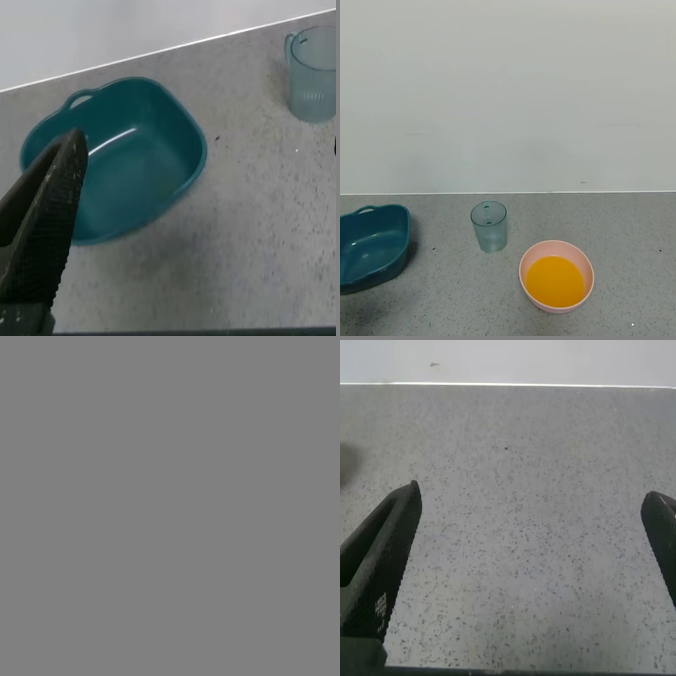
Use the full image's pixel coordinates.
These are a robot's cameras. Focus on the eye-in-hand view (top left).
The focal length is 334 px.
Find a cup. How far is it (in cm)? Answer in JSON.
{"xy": [324, 73], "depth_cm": 38.7}
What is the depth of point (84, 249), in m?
0.426
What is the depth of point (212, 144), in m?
0.482
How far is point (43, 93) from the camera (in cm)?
60.6
